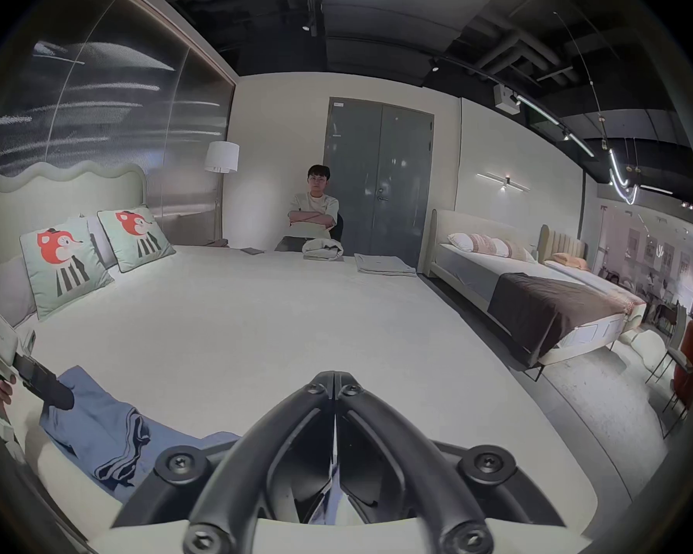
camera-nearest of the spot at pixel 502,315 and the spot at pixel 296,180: The spot at pixel 502,315.
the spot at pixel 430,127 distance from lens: 8 ft.
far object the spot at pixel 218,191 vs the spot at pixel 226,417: The spot at pixel 218,191.
